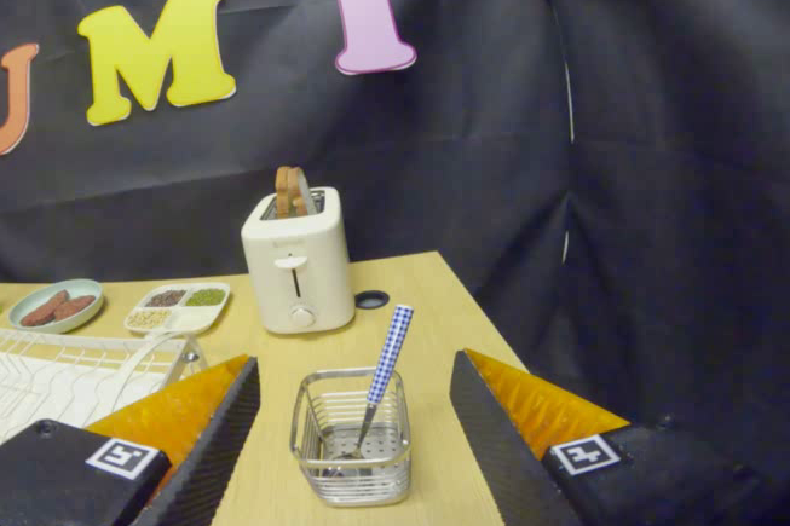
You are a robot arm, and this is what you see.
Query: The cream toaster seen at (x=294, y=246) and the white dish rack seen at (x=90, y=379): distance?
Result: Roughly 33.0 cm in a straight line.
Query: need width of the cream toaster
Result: roughly 12.3 cm
